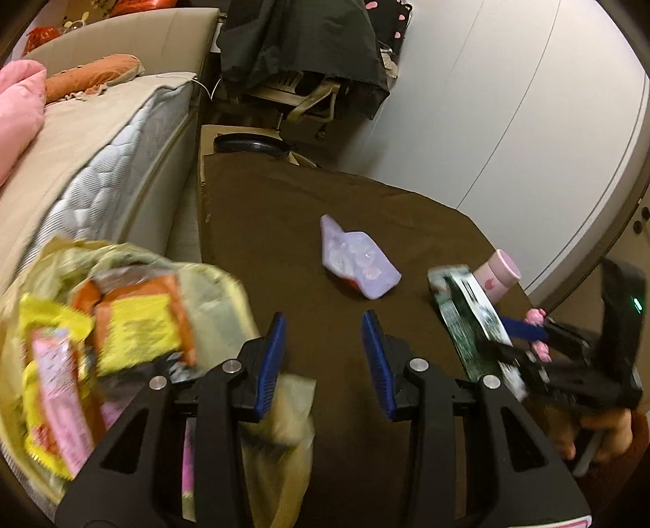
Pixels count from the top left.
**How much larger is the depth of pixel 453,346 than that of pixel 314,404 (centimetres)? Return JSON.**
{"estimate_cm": 7.4}

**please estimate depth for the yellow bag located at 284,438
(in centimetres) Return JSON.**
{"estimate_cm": 9.2}

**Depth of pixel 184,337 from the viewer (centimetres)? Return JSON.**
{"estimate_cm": 12.9}

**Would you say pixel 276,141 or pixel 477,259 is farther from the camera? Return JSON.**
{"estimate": "pixel 276,141"}

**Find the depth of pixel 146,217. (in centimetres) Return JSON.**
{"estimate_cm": 50.2}

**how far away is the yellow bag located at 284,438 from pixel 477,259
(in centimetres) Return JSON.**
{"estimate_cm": 41.1}

